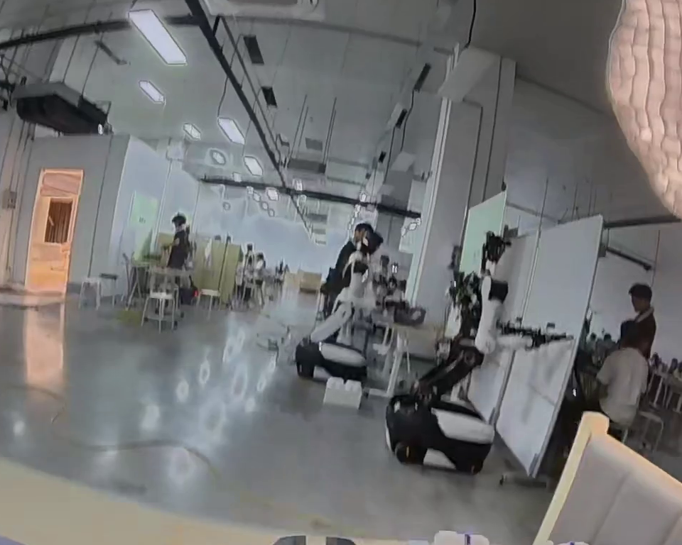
What's the camera depth reading for the surface at (76, 195)?
6.02m
What's the camera depth reading for the surface at (88, 251)?
5.96m
What's the camera depth reading for the surface at (2, 303)?
4.46m
What's the camera depth reading for the surface at (444, 174)?
5.71m
